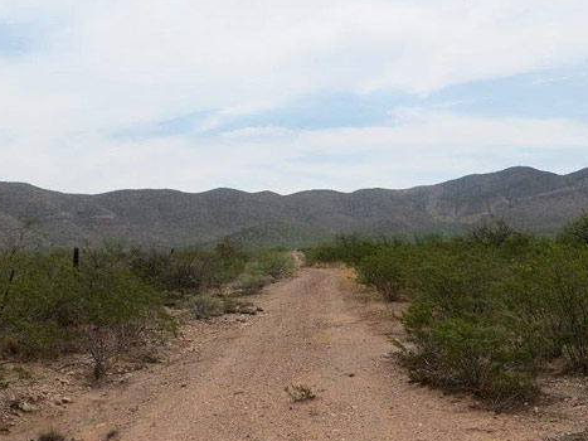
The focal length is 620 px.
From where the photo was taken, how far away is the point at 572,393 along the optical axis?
7.54 metres

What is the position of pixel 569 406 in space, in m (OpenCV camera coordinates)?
(3.16, 2.13, 7.04)

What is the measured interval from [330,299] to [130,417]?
44.7 ft

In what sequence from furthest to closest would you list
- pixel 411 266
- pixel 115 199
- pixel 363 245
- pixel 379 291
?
pixel 115 199
pixel 363 245
pixel 379 291
pixel 411 266

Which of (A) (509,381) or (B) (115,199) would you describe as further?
(B) (115,199)

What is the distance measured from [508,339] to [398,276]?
10.7m

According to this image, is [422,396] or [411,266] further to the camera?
[411,266]

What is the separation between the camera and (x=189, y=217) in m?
72.1

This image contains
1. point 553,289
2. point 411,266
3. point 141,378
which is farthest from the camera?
point 411,266

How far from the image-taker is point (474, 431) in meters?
6.53

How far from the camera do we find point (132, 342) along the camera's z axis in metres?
12.5

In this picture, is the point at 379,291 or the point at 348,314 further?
the point at 379,291

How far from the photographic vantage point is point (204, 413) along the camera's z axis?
8.00 metres

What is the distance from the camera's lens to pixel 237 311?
1868 centimetres

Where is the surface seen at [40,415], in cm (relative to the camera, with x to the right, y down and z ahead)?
(-351, 271, 862)

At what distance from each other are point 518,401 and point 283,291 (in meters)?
18.9

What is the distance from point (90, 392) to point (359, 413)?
188 inches

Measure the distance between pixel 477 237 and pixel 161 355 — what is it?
22.0 m

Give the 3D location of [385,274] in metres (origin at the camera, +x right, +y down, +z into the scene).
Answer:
(2.87, 1.68, 19.36)

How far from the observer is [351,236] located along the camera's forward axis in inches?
1920

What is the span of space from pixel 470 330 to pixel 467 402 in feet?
2.88

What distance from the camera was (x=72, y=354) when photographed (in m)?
12.1

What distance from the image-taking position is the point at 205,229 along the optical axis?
233 ft
